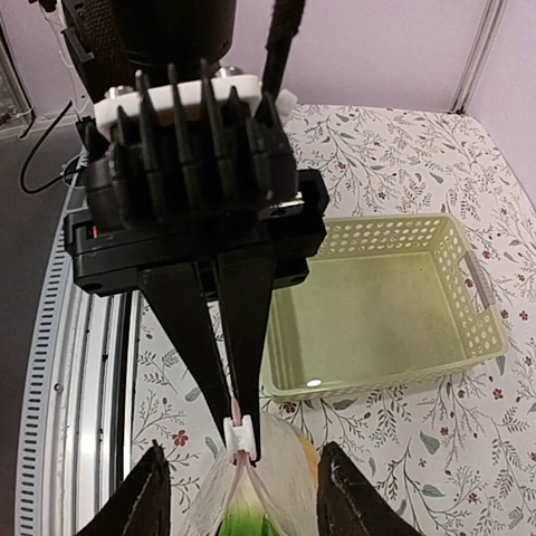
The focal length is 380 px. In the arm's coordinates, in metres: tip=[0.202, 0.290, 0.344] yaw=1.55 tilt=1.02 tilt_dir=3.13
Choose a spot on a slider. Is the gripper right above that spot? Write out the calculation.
Slider: pixel (241, 429)
Going straight down, the gripper lands at: (243, 465)
Offset right in the picture ≈ 0.000 m
Offset up in the picture ≈ 0.012 m
Picture right, in the arm's axes = (cos(yaw), sin(yaw)) = (cos(1.55), sin(1.55)) = (0.021, 1.000)
Picture up, in the arm's axes = (-sin(yaw), cos(yaw)) = (-1.000, 0.021)
Move = offset right × picture right + offset up × picture up = 0.000 × (0.021, 1.000) + 0.012 × (-1.000, 0.021) = (-0.012, 0.000) m
Goal = tip + move = (0.202, 0.290) + (-0.012, 0.000) = (0.190, 0.290) m
Length of the move = √((-0.012)² + 0.000²) = 0.012 m
Lined up (within 0.02 m)? 0.012 < 0.02, so yes
